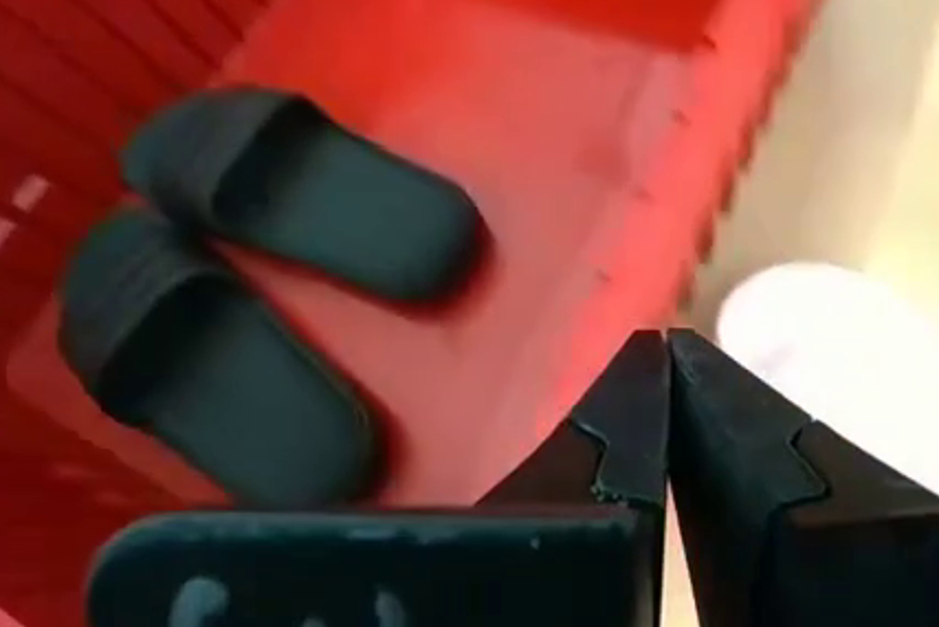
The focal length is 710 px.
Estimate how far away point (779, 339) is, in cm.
36.8
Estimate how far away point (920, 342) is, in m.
0.334
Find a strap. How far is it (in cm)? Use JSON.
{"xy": [139, 260], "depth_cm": 40.3}
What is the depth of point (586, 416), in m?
0.075
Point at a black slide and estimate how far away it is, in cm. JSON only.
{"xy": [192, 366], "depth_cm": 40.4}
